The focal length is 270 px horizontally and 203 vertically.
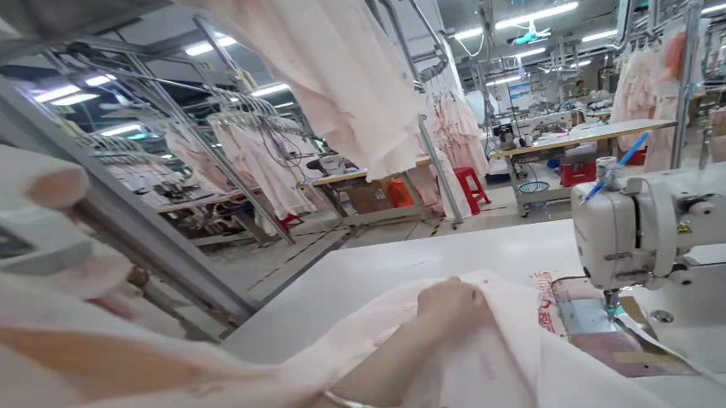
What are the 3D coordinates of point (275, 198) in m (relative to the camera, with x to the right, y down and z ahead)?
(-0.690, -0.047, 2.871)

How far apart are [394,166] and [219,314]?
0.490 metres

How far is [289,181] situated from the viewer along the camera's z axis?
2.587 m

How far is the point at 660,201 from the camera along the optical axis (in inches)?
4.84

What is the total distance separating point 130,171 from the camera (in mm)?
3958

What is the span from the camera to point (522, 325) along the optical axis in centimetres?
25.4

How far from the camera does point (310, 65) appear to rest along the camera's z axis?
0.461 metres

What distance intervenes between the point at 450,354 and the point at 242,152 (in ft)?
9.443

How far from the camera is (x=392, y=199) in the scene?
315.9 centimetres

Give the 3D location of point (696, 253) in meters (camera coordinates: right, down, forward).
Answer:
(0.480, 0.094, 0.251)

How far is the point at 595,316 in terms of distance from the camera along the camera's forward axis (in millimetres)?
242

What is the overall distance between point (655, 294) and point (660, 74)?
2326 mm

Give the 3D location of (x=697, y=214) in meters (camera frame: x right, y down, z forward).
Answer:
(0.215, 0.006, 0.115)

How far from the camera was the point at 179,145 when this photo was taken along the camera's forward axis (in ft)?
10.065

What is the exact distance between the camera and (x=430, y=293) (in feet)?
1.061
